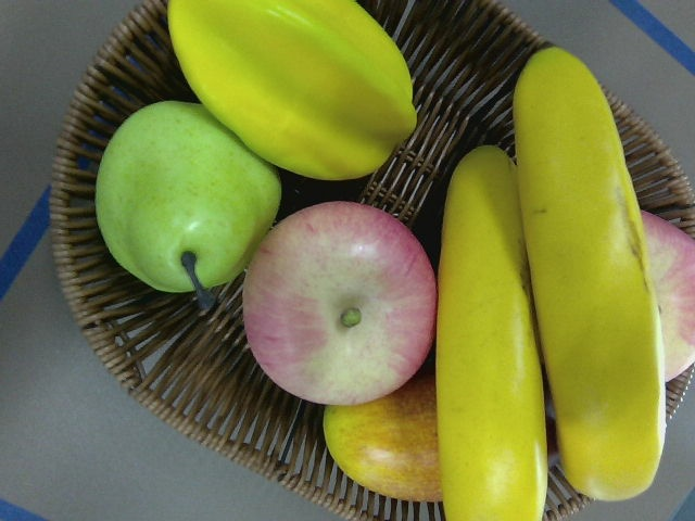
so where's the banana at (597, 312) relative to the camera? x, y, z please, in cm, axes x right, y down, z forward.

(8.5, 1.8, 16.9)

